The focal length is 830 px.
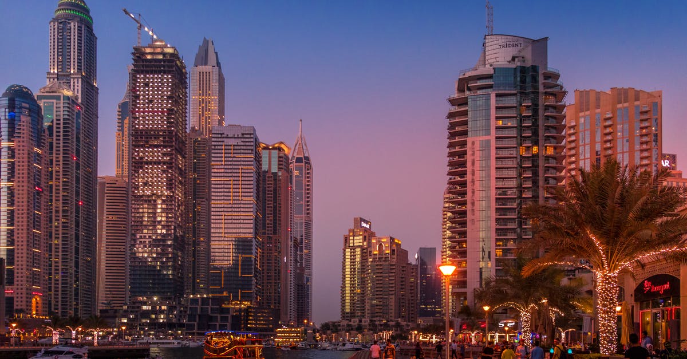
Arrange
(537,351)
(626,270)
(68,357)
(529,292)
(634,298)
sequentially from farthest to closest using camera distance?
(68,357) > (529,292) > (634,298) > (626,270) > (537,351)

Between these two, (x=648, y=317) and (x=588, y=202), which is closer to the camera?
(x=588, y=202)

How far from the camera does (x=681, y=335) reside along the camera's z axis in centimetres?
3484

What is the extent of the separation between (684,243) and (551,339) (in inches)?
1012

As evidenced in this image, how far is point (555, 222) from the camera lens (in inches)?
1272

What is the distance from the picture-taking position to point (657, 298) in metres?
38.1

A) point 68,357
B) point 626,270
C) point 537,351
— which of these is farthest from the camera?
point 68,357

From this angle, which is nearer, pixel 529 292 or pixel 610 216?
pixel 610 216

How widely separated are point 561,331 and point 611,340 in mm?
44493

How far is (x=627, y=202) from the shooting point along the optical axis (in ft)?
101

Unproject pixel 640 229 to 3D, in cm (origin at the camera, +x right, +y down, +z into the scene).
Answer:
(1080, 181, 3009)

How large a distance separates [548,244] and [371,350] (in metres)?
10.7

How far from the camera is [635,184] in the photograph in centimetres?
3141

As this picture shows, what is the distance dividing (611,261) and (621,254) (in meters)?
0.48

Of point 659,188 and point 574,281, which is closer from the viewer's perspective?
point 659,188

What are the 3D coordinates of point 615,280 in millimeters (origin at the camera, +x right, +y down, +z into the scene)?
(10678, 3952, 32438)

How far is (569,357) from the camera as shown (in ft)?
119

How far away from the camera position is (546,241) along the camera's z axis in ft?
108

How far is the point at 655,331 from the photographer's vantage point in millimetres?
39281

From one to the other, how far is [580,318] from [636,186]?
151 feet

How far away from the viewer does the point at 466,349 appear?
259 feet

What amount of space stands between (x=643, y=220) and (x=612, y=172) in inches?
83.2

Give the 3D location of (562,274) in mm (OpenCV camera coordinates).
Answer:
(16484, 7154, 62250)
